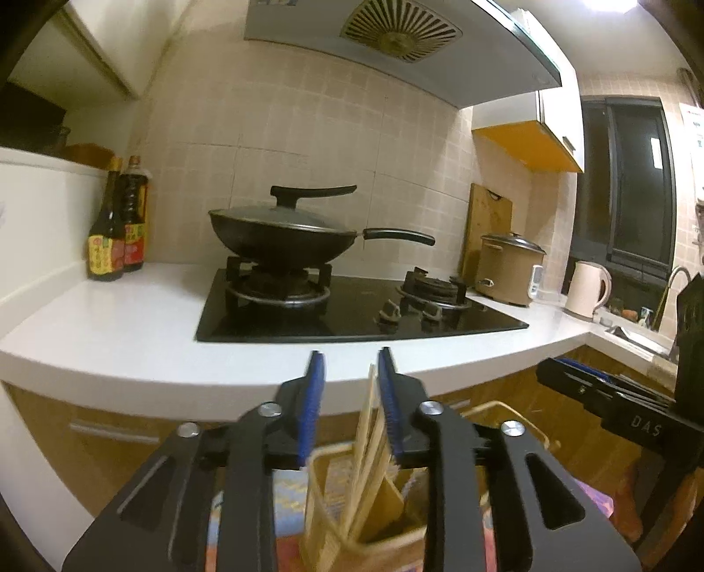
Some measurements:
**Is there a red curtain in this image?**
no

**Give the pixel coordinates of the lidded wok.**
(282, 232)

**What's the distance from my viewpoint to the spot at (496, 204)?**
Maybe 1.083 m.

